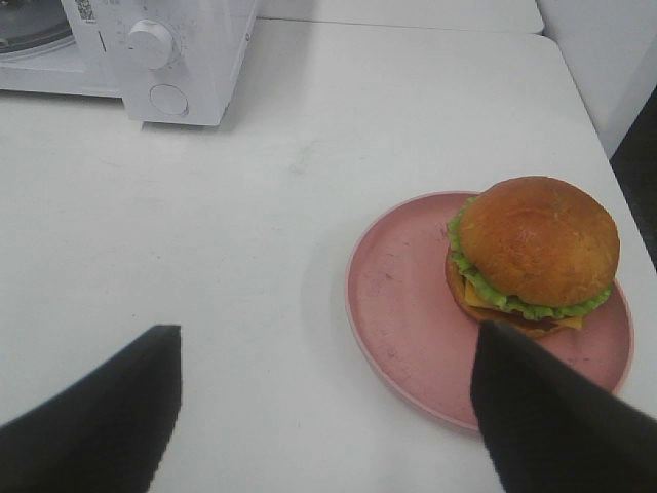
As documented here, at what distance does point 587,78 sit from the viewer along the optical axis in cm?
58.5

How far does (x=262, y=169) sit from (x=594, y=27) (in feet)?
1.321

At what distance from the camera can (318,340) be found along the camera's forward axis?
1.248 ft

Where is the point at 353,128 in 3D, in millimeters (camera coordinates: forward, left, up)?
(543, -26, 104)

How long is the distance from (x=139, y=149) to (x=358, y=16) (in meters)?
0.353

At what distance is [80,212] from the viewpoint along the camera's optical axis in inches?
17.95

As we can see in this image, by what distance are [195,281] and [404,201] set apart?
0.187 m

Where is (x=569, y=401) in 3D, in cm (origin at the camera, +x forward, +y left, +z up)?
(8.3, -3.9, -2.8)

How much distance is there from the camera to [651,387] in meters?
0.366

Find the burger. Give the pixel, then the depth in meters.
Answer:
(534, 257), 0.330 meters

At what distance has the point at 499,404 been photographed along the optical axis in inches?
4.22

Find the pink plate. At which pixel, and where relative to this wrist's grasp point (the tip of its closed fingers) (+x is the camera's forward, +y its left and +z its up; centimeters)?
(411, 317), offset (27.1, -6.3, -3.8)

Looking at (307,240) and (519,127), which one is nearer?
(307,240)

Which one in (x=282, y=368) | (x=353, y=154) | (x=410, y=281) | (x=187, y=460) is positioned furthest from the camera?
(x=353, y=154)

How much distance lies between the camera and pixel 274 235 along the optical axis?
0.445 meters

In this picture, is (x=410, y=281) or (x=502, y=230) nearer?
(x=502, y=230)

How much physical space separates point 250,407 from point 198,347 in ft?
0.198

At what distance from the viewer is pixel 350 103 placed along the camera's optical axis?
0.572 metres

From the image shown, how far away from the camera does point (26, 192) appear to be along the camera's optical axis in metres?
0.468
